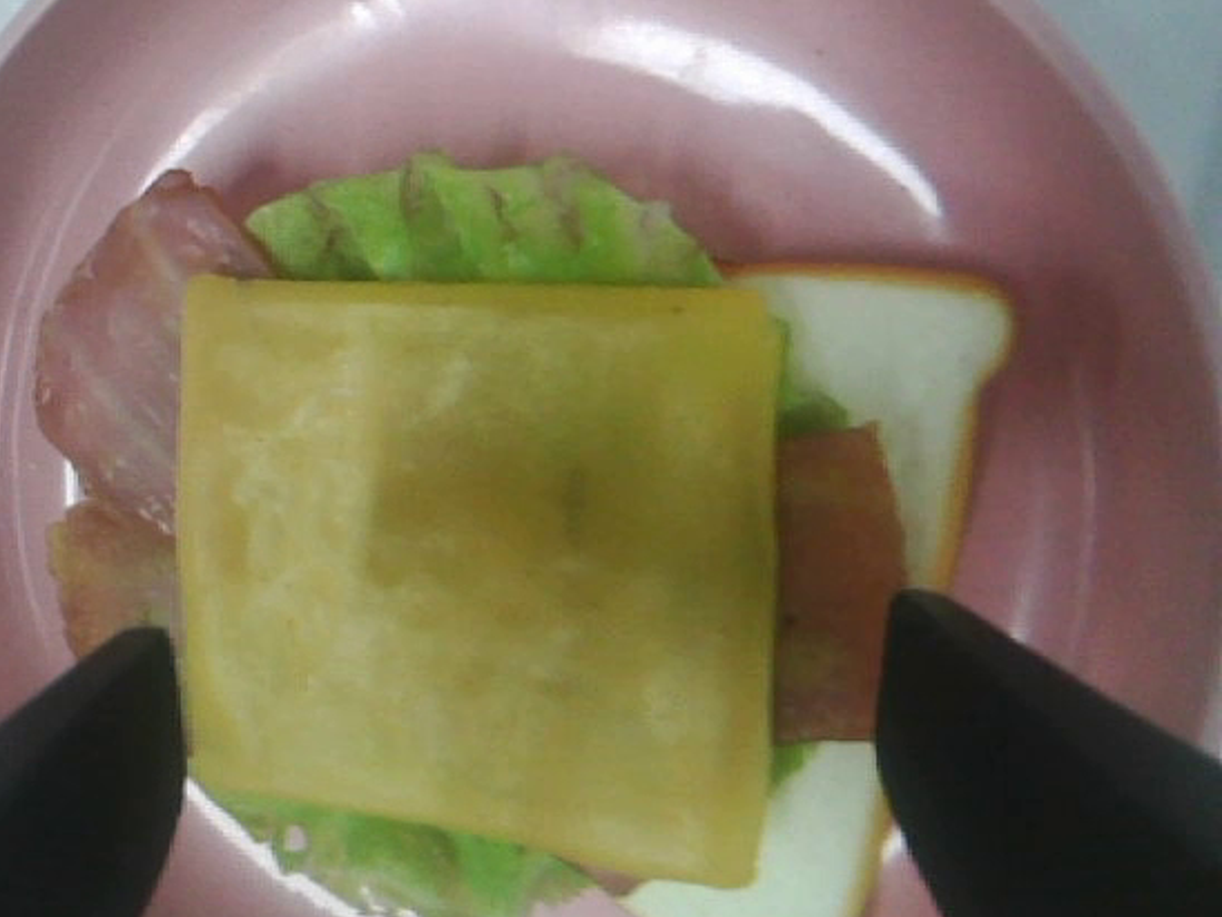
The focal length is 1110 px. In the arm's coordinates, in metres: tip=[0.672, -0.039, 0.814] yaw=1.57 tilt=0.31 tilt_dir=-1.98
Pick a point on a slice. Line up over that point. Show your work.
Slice: at (480, 529)
Spot straight below the gripper: (561, 595)
Offset right in the picture: about -0.011 m
Offset up in the picture: about 0.008 m
Picture right, in the arm's axes = (cos(yaw), sin(yaw)) = (cos(1.57), sin(1.57)) = (0.001, 1.000)
Picture up, in the arm's axes = (-sin(yaw), cos(yaw)) = (-1.000, 0.001)
Move = offset right * picture right + offset up * picture up = -0.011 * (0.001, 1.000) + 0.008 * (-1.000, 0.001) = (-0.008, -0.011) m
New position = tip + move = (0.672, -0.039) + (-0.008, -0.011) = (0.664, -0.050) m
Length of the move = sqrt((-0.008)^2 + (-0.011)^2) = 0.014 m
Lined up before the move (within 0.02 m)? 0.014 < 0.02, so yes
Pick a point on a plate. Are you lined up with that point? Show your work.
Plate: at (823, 79)
Spot straight below the gripper: (561, 595)
Offset right in the picture: about 0.028 m
Offset up in the picture: about 0.067 m
Picture right, in the arm's axes = (cos(yaw), sin(yaw)) = (cos(1.57), sin(1.57)) = (0.001, 1.000)
Picture up, in the arm's axes = (-sin(yaw), cos(yaw)) = (-1.000, 0.001)
Move = offset right * picture right + offset up * picture up = 0.028 * (0.001, 1.000) + 0.067 * (-1.000, 0.001) = (-0.067, 0.028) m
New position = tip + move = (0.672, -0.039) + (-0.067, 0.028) = (0.605, -0.011) m
Length of the move = sqrt((-0.067)^2 + 0.028^2) = 0.073 m
Lined up (within 0.02 m)? 0.073 >= 0.02, so no
